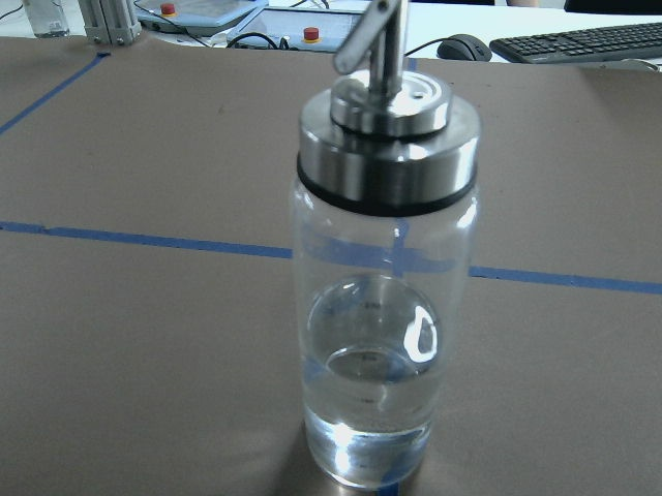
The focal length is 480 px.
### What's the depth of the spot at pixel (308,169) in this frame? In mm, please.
Along the camera's viewing axis, the spot at pixel (308,169) is 130 millimetres out.

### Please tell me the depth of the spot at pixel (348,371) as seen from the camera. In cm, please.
In this image, the depth of the spot at pixel (348,371) is roughly 16.5 centimetres.

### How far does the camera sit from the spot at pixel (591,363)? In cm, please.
The camera sees the spot at pixel (591,363) at a depth of 27.0 centimetres.

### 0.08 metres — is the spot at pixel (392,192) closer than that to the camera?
no

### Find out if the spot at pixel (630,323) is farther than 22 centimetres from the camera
yes

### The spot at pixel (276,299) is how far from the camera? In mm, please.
The depth of the spot at pixel (276,299) is 305 millimetres.

